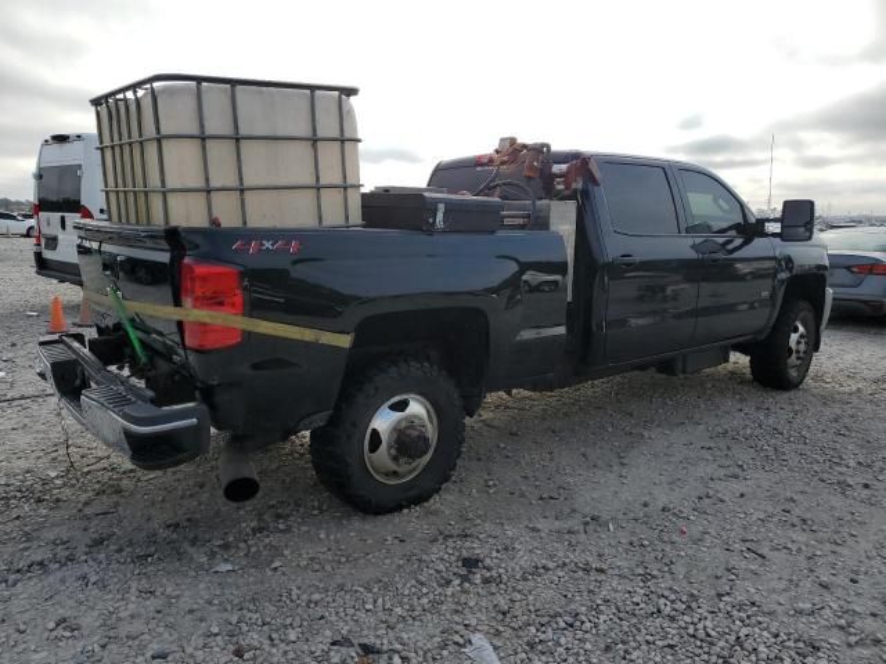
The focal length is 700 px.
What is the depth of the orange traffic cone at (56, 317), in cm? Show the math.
Edges: (58, 296), (58, 333)
Physical size ≈ 25.9 cm
Size in pixels = 333 − 296 = 37 px
Depth = focal length × physical size / size in pixels = 700 × 25.9 / 37 = 490.0 cm
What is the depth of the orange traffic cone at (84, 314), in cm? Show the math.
Edges: (87, 298), (78, 327)
Physical size ≈ 19.4 cm
Size in pixels = √((87 − 78)² + (327 − 298)²) = 30 px
Depth = focal length × physical size / size in pixels = 700 × 19.4 / 30 = 452.7 cm
